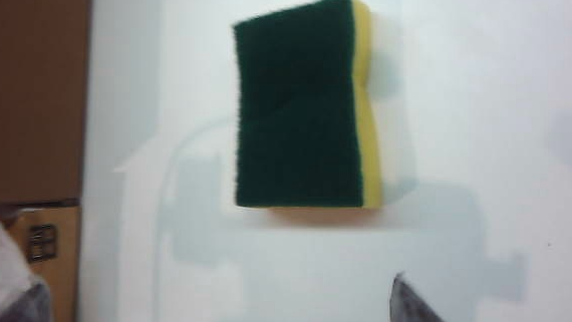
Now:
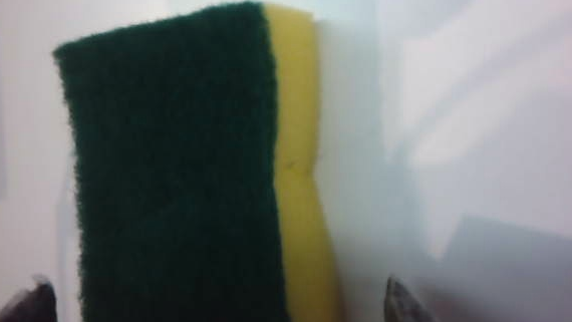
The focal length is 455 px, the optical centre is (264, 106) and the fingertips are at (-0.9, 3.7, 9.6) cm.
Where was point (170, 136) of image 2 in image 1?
[296, 63]
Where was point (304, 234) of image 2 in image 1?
[363, 118]
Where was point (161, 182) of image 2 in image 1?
[289, 87]
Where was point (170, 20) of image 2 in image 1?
[302, 5]
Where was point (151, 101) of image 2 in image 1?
[287, 46]
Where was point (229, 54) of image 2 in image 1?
[333, 19]
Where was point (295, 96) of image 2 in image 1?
[361, 42]
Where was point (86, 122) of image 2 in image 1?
[248, 61]
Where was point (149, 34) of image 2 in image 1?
[289, 13]
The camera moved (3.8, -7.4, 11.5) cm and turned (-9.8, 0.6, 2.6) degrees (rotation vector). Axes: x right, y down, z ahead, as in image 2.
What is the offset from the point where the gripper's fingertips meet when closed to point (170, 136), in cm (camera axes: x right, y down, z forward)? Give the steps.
Match in image 1: (296, 63)
Lens distortion: small
Corrected for the turn = (296, 63) rotated by (9.8, -0.6, -2.6) degrees = (288, -19)
Disparity in y = -19 - 136 = -155 px
Pixels from centre = -19 - 106 = -125 px
Depth = (focal length · move down - pixels from centre · move ahead) / disparity = (455 · (-7.4) - (-125) · 11.5) / (-155) = (-3367 - (-1437.5)) / (-155) = -1929.5 / (-155) = 12.4 cm
Right of the camera = (x - centre x) · depth / focal length = (170 - 264) · 12.4 / 455 = -2.6 cm
Down from the camera = (y - centre y) · depth / focal length = (136 - 106) · 12.4 / 455 = 0.8 cm
From the fingertips = (right, down, depth) - fingertips = (-2.6, 0.8, 12.4) - (-0.9, 3.7, 9.6) = (-1.7, -2.9, 2.8) cm
Between the fingers? no
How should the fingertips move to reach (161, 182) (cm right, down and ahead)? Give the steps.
Match in image 1: (289, 87)
Lens distortion: small
Corrected for the turn = (289, 87) rotated by (9.8, -0.6, -2.6) degrees = (282, 7)
Disparity in y = 7 - 182 = -175 px
Pixels from centre = 7 - 106 = -99 px
Depth = (focal length · move down - pixels from centre · move ahead) / disparity = (455 · (-7.4) - (-99) · 11.5) / (-175) = (-3367 - (-1138.5)) / (-175) = -2228.5 / (-175) = 12.7 cm
Right of the camera = (x - centre x) · depth / focal length = (161 - 264) · 12.7 / 455 = -2.9 cm
Down from the camera = (y - centre y) · depth / focal length = (182 - 106) · 12.7 / 455 = 2.1 cm
From the fingertips = (right, down, depth) - fingertips = (-2.9, 2.1, 12.7) - (-0.9, 3.7, 9.6) = (-2.0, -1.6, 3.1) cm
Between the fingers? no
